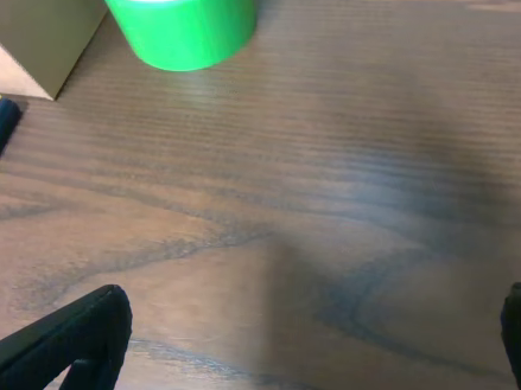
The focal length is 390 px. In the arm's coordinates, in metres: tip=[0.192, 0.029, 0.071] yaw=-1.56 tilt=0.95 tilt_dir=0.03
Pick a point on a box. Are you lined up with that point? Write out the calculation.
Box: pixel (19, 10)
Spot straight below the gripper: (317, 350)
Gap right in the picture ≈ -0.158 m
Gap up in the picture ≈ 0.158 m
Picture right, in the arm's axes = (cos(yaw), sin(yaw)) = (cos(-1.56), sin(-1.56)) = (0.011, -1.000)
Picture up, in the arm's axes = (-sin(yaw), cos(yaw)) = (1.000, 0.011)
Move = gap right × picture right + gap up × picture up = -0.158 × (0.011, -1.000) + 0.158 × (1.000, 0.011) = (0.156, 0.160) m
Target = tip + move = (0.192, 0.029) + (0.156, 0.160) = (0.348, 0.189) m
Length of the move = √(0.156² + 0.160²) = 0.223 m
Lined up (within 0.02 m)? 0.223 ≥ 0.02, so no
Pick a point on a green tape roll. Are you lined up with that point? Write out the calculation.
Green tape roll: pixel (179, 4)
Spot straight below the gripper: (317, 350)
Gap right in the picture ≈ -0.073 m
Gap up in the picture ≈ 0.164 m
Picture right, in the arm's axes = (cos(yaw), sin(yaw)) = (cos(-1.56), sin(-1.56)) = (0.011, -1.000)
Picture up, in the arm's axes = (-sin(yaw), cos(yaw)) = (1.000, 0.011)
Move = gap right × picture right + gap up × picture up = -0.073 × (0.011, -1.000) + 0.164 × (1.000, 0.011) = (0.163, 0.075) m
Target = tip + move = (0.192, 0.029) + (0.163, 0.075) = (0.355, 0.104) m
Length of the move = √(0.163² + 0.075²) = 0.179 m
Lined up (within 0.02 m)? 0.179 ≥ 0.02, so no
